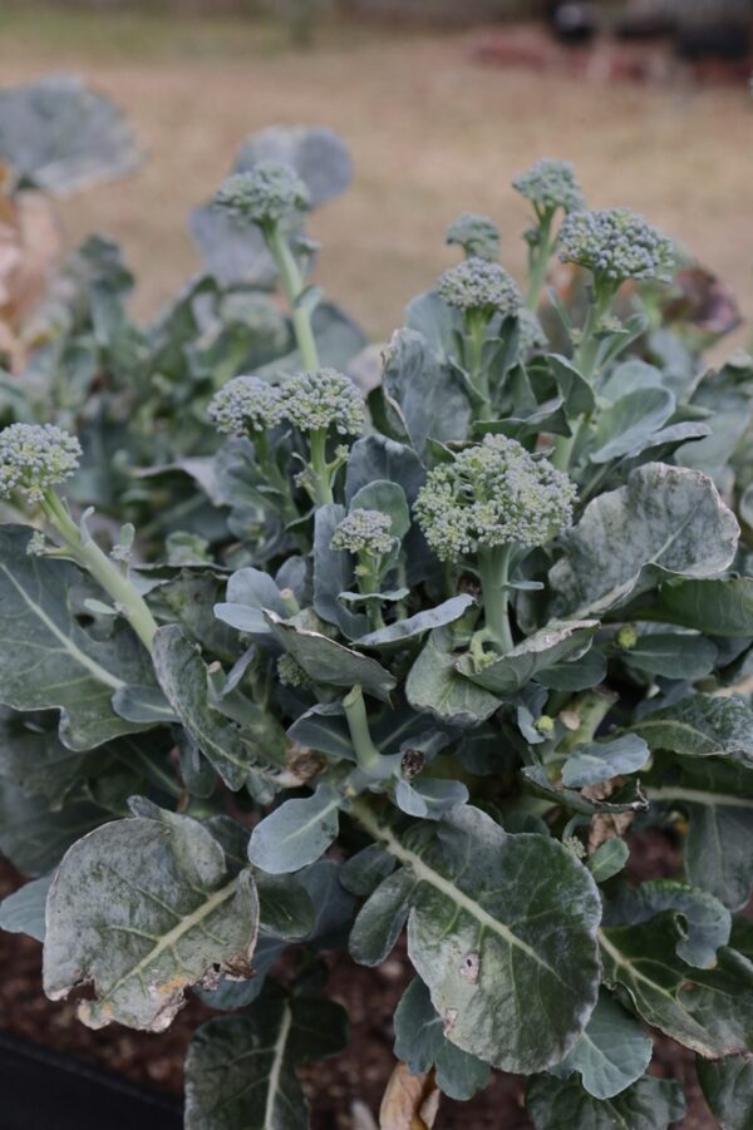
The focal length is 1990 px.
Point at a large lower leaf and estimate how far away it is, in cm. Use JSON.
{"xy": [498, 936], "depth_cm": 74.0}
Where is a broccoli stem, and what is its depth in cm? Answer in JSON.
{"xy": [102, 570], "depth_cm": 77.7}
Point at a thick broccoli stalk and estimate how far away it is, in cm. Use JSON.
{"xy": [608, 269], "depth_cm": 78.6}
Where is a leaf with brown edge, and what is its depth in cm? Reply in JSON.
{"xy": [147, 918], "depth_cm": 75.0}
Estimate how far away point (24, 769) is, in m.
0.84
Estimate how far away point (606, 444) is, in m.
0.83
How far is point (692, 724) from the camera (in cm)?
78.2
